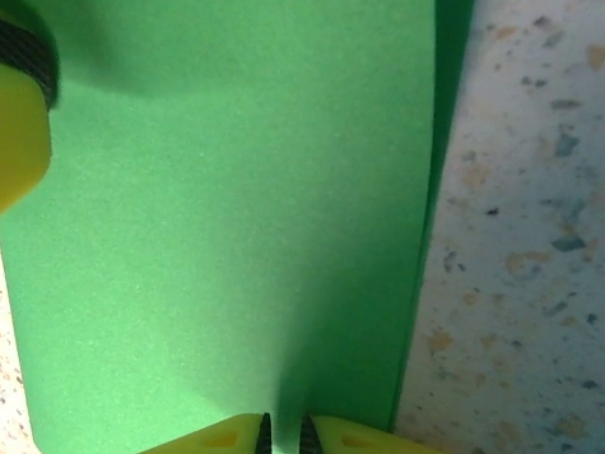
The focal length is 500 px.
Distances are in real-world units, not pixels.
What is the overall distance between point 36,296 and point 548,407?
0.11 m

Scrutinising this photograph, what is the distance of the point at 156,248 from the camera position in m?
0.09

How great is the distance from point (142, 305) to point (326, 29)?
0.06m

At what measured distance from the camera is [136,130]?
3.36 inches

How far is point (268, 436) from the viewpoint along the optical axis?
0.08m

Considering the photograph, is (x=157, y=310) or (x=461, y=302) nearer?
(x=461, y=302)

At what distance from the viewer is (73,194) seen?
0.10 meters

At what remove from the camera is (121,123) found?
3.40 inches

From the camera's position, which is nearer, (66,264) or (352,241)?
(352,241)

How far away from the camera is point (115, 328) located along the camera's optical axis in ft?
0.35

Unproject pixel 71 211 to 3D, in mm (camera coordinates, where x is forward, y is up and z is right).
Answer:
(100, 3, -47)

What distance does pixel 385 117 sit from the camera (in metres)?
0.07

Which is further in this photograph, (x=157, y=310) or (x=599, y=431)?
(x=157, y=310)

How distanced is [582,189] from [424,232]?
0.76 inches

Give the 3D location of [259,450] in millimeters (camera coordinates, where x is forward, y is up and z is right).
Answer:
(76, -35, -7)

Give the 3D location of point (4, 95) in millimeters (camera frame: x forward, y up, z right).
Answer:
(64, 17, -39)

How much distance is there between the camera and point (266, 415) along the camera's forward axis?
0.09 metres

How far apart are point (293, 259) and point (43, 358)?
0.09 meters

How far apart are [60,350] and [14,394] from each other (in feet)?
0.13

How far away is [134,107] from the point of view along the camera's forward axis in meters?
0.08
